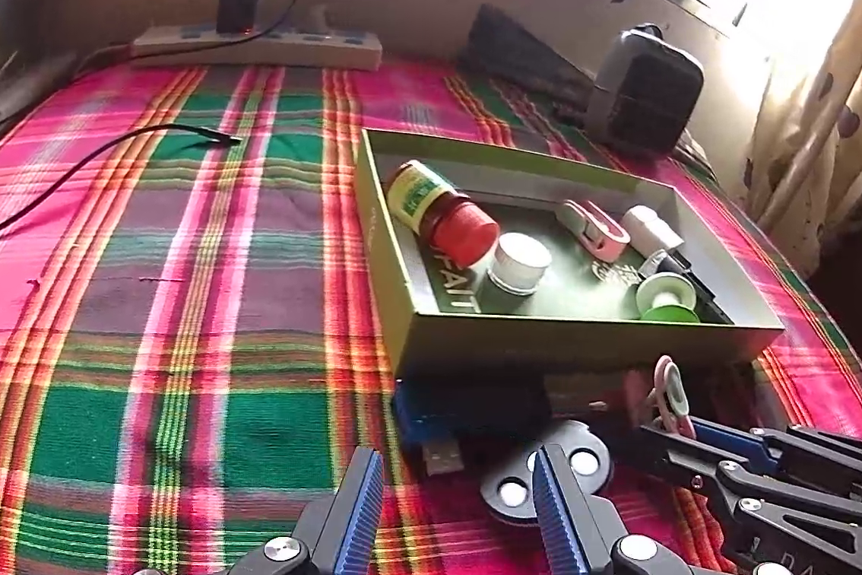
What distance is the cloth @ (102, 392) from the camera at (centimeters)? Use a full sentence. The cloth @ (102, 392) sits 13.4 cm from the camera.
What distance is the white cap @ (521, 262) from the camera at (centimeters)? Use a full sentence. The white cap @ (521, 262) sits 21.6 cm from the camera.
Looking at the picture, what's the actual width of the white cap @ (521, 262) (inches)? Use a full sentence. In reality, the white cap @ (521, 262) is 1.0 in wide.
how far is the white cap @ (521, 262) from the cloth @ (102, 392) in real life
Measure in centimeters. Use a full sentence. A string stretched from the cloth @ (102, 392) to the white cap @ (521, 262) would measure 18.7 cm.
